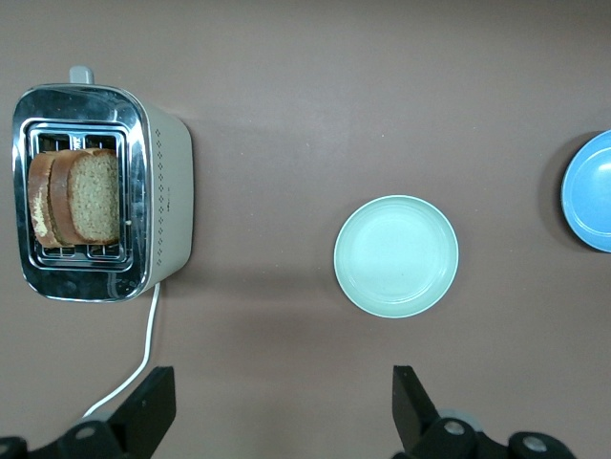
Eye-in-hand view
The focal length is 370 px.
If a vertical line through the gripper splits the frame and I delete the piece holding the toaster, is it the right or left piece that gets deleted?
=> Left.
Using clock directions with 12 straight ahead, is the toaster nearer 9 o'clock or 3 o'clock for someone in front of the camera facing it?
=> 3 o'clock.
